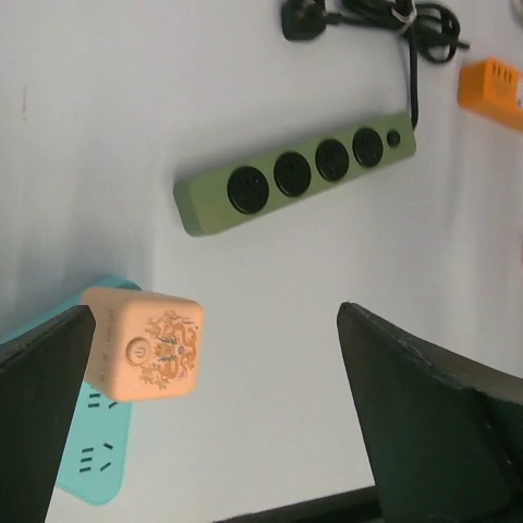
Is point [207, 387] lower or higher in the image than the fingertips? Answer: lower
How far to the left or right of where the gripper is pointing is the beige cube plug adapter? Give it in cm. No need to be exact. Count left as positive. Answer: 3
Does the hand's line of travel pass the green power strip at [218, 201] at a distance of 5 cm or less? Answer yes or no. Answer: no
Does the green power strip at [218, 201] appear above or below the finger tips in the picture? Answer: above
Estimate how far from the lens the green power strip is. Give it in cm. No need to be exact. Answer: 31
